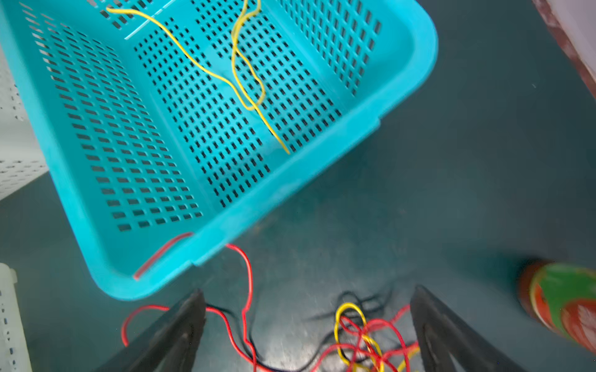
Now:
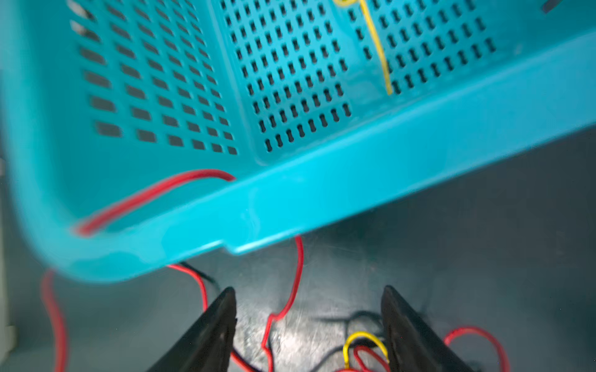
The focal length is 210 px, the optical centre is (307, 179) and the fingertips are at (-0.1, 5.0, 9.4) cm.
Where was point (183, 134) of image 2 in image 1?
[164, 215]
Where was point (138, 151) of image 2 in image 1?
[142, 234]
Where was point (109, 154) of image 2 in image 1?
[128, 243]
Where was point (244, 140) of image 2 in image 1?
[205, 205]
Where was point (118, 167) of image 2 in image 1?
[134, 248]
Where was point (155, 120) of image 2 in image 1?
[146, 213]
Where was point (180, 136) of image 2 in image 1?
[163, 217]
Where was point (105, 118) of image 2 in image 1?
[121, 222]
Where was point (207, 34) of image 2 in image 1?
[167, 142]
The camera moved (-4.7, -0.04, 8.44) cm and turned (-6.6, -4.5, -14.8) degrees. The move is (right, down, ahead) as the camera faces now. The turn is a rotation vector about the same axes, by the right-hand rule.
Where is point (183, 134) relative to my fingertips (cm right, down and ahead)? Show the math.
In image 1: (164, 215)
Lens distortion: small, but non-square pixels can throw off triangulation
Estimated depth ≈ 10.9 cm
Right of the camera = (x - centre x) · depth / focal length = (183 - 307) · 10.9 / 210 = -6.4 cm
Down from the camera = (y - centre y) · depth / focal length = (134 - 179) · 10.9 / 210 = -2.3 cm
From the fingertips = (right, down, depth) - fingertips = (-6.4, -2.3, 10.9) - (-0.1, 5.0, 9.4) = (-6.3, -7.3, 1.5) cm
Is that point where the fingertips would close? no
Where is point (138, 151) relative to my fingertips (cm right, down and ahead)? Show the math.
In image 1: (142, 234)
Lens distortion: small
Without the rotation = (142, 234) rotated by (6.6, 4.5, 14.8) degrees = (164, 168)
Shift in x = 164 - 138 = 26 px
Pixels from centre = 164 - 307 = -143 px
Depth = (focal length · move right - pixels from centre · move ahead) / shift = (210 · (-4.7) - (-143) · 8.44) / 26 = (-987 - (-1206.92)) / 26 = 219.92 / 26 = 8.5 cm
Right of the camera = (x - centre x) · depth / focal length = (138 - 307) · 8.5 / 210 = -6.8 cm
Down from the camera = (y - centre y) · depth / focal length = (151 - 179) · 8.5 / 210 = -1.1 cm
From the fingertips = (right, down, depth) - fingertips = (-6.8, -1.1, 8.5) - (-0.1, 5.0, 9.4) = (-6.7, -6.1, -0.9) cm
Is that point where the fingertips would close? no
